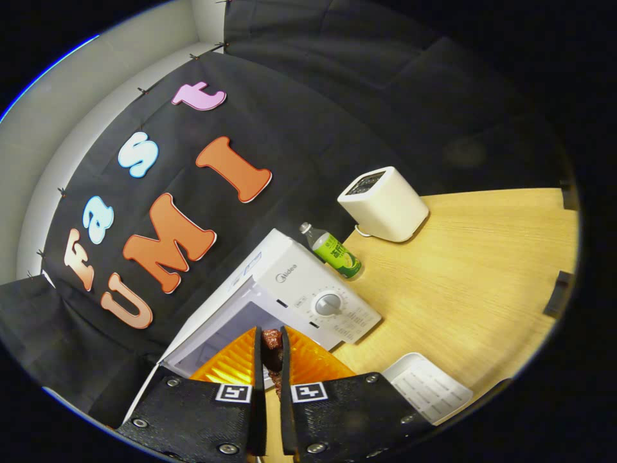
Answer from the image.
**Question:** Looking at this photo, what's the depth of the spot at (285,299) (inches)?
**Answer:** 10.5 in.

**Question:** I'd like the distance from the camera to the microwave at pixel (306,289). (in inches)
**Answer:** 10.7 in.

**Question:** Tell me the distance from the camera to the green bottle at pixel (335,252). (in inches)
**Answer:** 18.7 in.

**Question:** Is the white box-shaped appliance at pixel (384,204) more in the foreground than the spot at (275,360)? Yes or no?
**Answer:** No.

